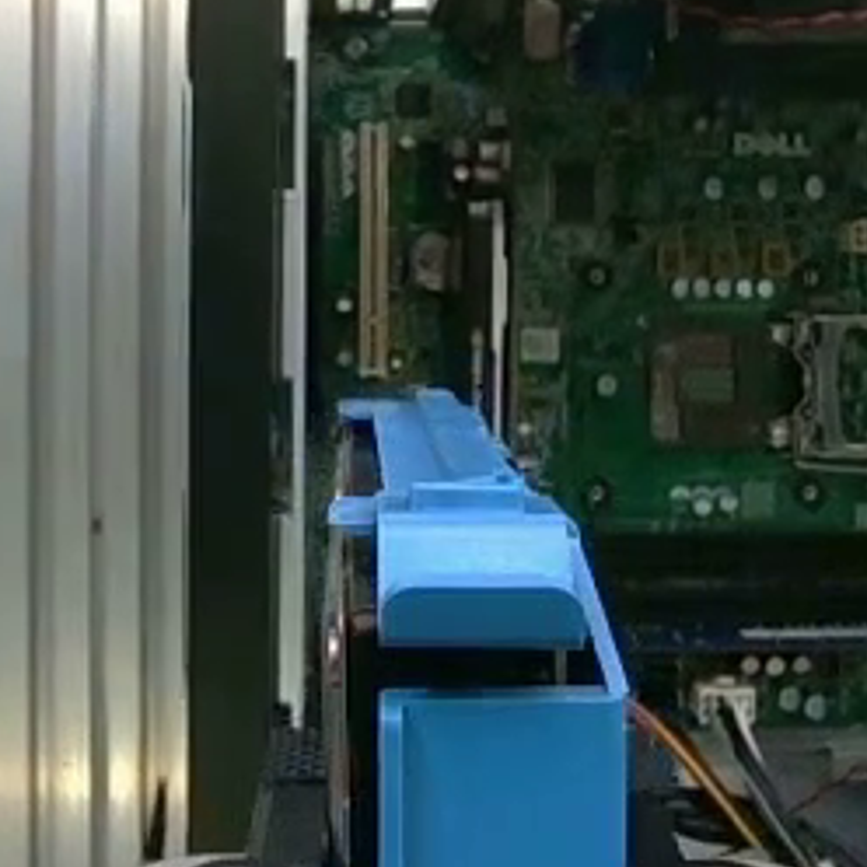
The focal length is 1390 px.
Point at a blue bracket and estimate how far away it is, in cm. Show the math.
Pixel: (498, 777)
Endpoints: (378, 714), (628, 689)
Span in the image = sqrt((628 - 378)^2 + (714 - 689)^2) = 251 px
Physical span ≈ 2.1 cm
Depth = focal length * physical span / span in the image = 1390 * 2.1 / 251 = 11.6 cm
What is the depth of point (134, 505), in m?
0.495
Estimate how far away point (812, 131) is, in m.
0.485
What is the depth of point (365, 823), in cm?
11.8
